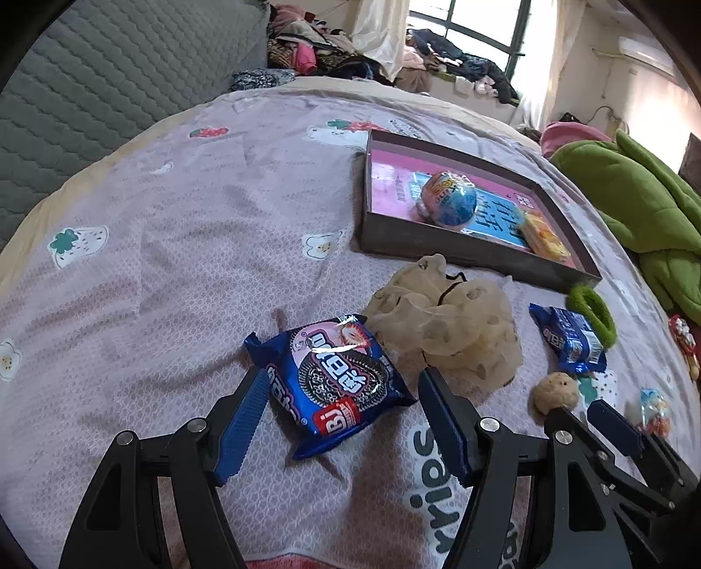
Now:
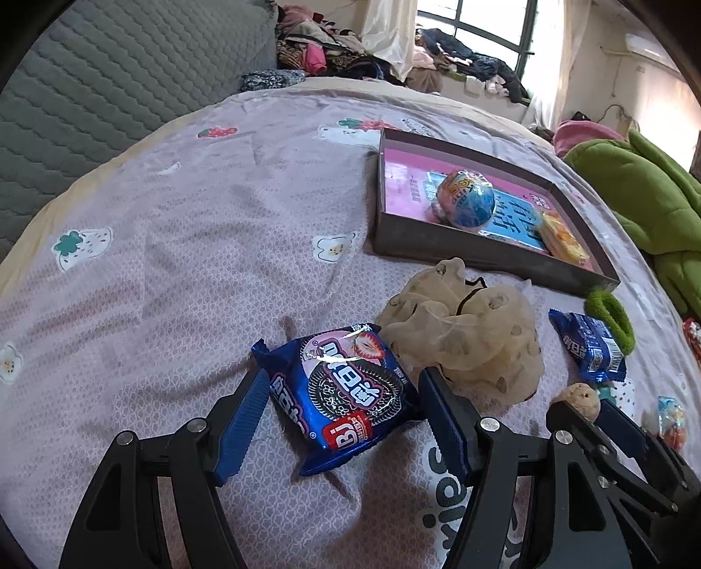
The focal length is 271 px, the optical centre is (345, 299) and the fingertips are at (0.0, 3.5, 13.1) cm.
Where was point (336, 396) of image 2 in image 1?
[325, 384]
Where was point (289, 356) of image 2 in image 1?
[280, 347]
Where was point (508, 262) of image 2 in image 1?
[490, 260]
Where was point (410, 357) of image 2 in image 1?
[394, 345]
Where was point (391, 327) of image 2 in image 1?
[376, 318]
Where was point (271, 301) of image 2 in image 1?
[263, 295]
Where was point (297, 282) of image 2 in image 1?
[287, 278]
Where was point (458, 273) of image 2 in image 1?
[439, 268]
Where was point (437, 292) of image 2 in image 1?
[420, 286]
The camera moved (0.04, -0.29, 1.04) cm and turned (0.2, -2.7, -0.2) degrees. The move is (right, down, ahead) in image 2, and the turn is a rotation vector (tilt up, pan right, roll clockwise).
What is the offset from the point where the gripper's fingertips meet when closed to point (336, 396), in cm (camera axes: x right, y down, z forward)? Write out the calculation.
In image 1: (325, 384)
Lens distortion: too large to triangulate
Estimated depth ≈ 10.4 cm
Right of the camera ≈ -0.4 cm
Down from the camera ≈ 3.9 cm
Offset = (right, down, depth) − fingertips = (-0.4, 3.9, 10.4) − (0.0, 3.5, 13.1) = (-0.4, 0.4, -2.7) cm
Would the fingertips close on that exact spot? maybe
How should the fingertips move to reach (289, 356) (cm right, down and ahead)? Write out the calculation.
In image 1: (280, 347)
Lens distortion: too large to triangulate
Estimated depth ≈ 11.3 cm
Right of the camera = (x − centre x) × depth / focal length = (289 − 345) × 11.3 / 271 = -2.3 cm
Down from the camera = (y − centre y) × depth / focal length = (356 − 299) × 11.3 / 271 = 2.4 cm
Offset = (right, down, depth) − fingertips = (-2.3, 2.4, 11.3) − (0.0, 3.5, 13.1) = (-2.3, -1.1, -1.8) cm
Would the fingertips close on that exact spot? maybe
